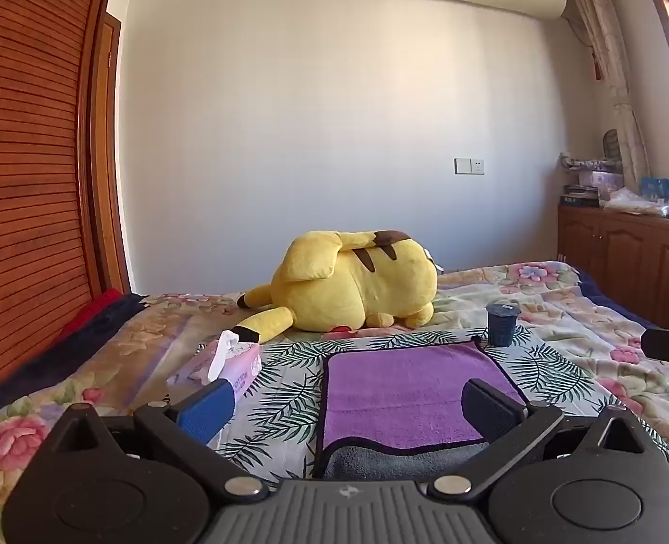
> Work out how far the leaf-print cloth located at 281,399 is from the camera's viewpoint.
about 48.9 centimeters
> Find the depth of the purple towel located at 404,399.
about 46.1 centimeters
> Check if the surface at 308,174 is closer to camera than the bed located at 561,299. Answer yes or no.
no
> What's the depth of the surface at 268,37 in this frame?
about 155.8 centimeters
